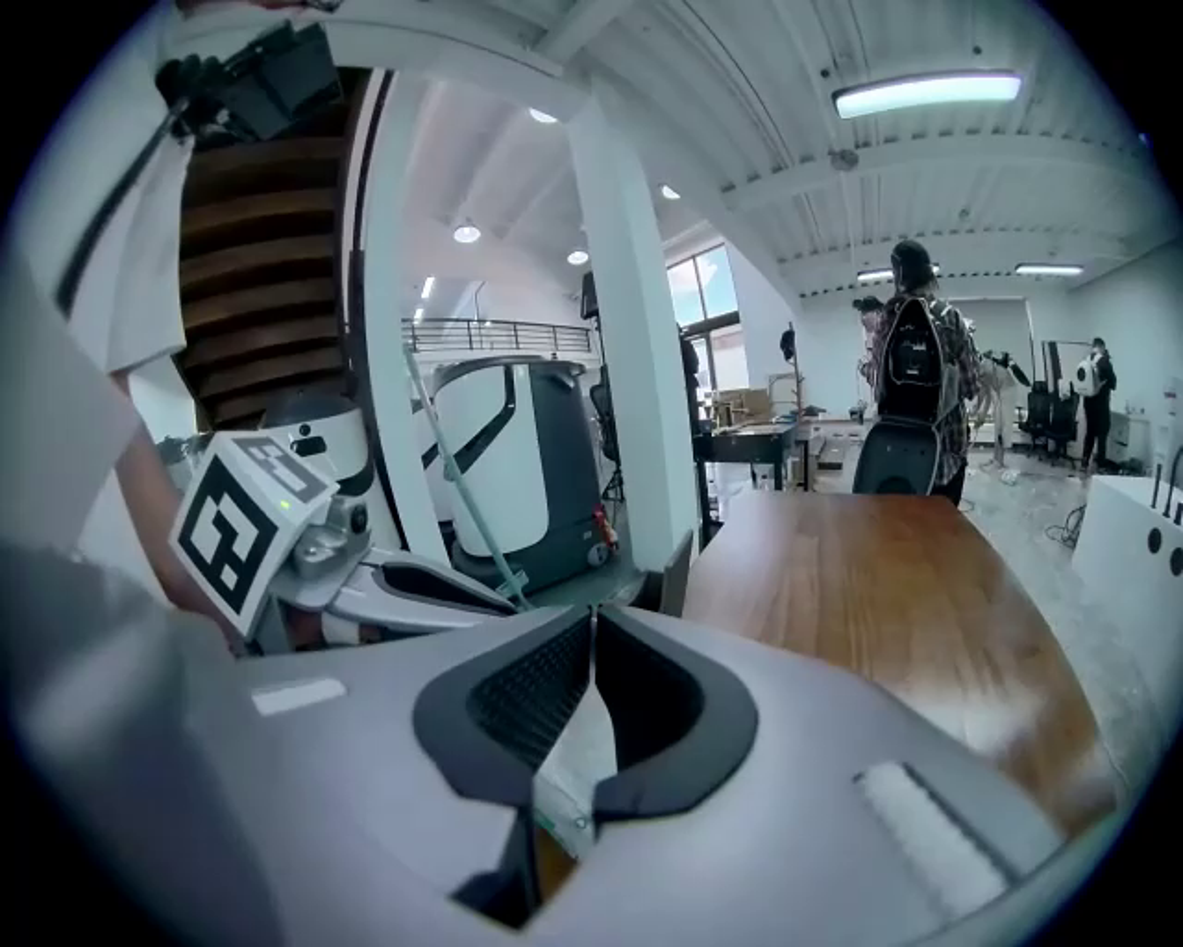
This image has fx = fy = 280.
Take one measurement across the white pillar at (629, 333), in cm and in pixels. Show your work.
Actual size ≈ 28.7 cm
Endpoints: (603, 337), (675, 326)
Size in pixels = sqrt((675 - 603)^2 + (337 - 326)^2) = 73 px
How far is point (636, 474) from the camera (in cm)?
113.2
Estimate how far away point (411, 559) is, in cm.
16.4
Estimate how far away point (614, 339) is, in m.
1.050
